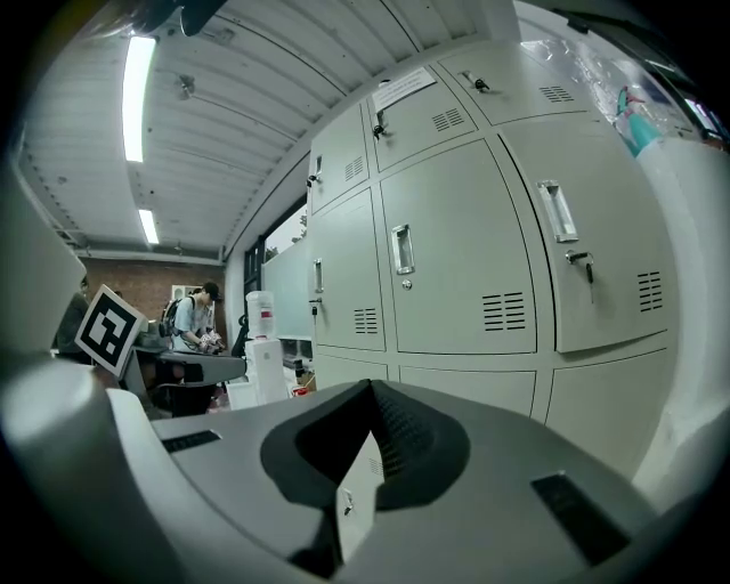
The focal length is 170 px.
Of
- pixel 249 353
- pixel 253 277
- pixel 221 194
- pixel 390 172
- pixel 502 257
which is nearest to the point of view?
pixel 502 257

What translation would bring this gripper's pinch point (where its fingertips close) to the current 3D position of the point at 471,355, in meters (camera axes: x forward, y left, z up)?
(0.169, -0.195, -0.052)

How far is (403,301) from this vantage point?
36.4 centimetres

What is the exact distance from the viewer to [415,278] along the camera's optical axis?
0.35 m

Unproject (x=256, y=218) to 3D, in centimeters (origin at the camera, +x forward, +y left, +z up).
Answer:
(255.4, 192.2, 135.9)

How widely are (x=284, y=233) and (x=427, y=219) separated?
2.75m

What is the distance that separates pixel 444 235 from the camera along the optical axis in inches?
12.22

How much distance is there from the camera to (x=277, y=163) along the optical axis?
1783 millimetres

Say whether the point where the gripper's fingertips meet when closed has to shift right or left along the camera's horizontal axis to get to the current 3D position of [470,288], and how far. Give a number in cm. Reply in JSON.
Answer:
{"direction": "right", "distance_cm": 19.1}

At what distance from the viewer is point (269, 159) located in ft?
5.47

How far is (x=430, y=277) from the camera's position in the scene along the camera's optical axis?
328 millimetres

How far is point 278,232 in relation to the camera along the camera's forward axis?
2.67m

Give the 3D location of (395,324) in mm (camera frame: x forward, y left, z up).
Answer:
(374, -62, -61)

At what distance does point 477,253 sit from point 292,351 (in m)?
2.52

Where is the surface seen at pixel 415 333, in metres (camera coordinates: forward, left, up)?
(0.344, -0.100, -0.076)

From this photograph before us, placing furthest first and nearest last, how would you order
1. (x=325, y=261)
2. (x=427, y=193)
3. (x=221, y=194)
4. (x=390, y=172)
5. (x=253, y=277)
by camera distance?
(x=253, y=277), (x=221, y=194), (x=325, y=261), (x=390, y=172), (x=427, y=193)

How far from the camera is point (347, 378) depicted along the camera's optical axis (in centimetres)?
45.9

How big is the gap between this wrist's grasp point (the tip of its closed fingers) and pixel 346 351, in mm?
375

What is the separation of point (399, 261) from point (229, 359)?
348 millimetres

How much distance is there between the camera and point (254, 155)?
5.080ft

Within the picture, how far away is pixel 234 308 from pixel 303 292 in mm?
2867

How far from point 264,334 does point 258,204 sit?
81.19 inches

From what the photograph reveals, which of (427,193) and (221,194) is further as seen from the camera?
(221,194)

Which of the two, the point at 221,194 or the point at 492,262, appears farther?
the point at 221,194

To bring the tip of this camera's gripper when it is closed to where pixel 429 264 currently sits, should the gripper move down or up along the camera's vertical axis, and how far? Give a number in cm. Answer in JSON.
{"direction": "up", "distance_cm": 11.8}

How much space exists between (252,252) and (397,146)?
4136 mm

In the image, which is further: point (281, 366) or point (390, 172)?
point (281, 366)
